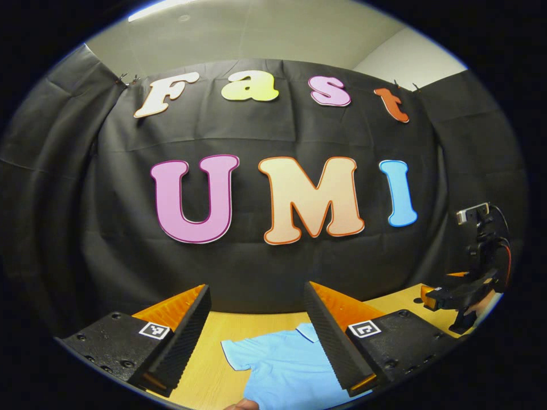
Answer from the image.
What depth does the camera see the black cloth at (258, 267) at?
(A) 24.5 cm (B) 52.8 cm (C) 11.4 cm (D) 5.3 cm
(B) 52.8 cm
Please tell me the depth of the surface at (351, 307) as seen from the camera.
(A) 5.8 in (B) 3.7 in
(B) 3.7 in
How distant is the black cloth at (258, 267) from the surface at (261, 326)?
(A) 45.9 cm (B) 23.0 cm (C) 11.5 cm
(B) 23.0 cm
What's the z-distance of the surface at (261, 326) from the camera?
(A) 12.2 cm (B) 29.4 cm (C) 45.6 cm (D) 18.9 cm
(C) 45.6 cm
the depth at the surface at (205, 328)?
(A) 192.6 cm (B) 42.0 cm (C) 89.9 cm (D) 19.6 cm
(B) 42.0 cm
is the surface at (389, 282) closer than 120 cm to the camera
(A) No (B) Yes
(B) Yes
